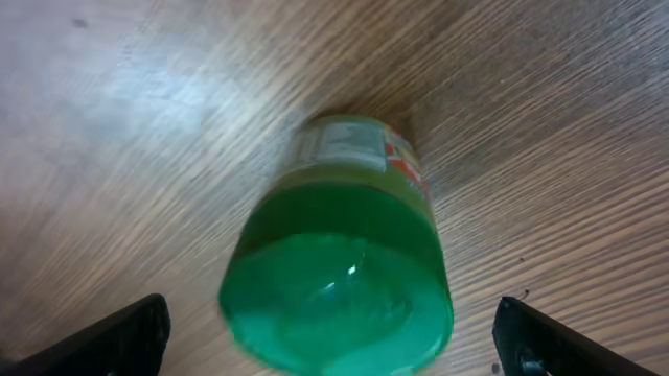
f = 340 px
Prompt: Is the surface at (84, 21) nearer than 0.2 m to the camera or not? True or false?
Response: true

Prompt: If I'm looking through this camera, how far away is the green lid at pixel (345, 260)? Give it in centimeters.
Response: The green lid at pixel (345, 260) sits about 8.2 cm away.

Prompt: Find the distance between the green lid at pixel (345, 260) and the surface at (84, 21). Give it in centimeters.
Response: That's roughly 14.8 cm.

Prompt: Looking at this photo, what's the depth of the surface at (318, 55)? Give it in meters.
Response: The surface at (318, 55) sits about 0.136 m away.

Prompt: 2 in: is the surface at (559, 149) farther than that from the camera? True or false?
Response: true

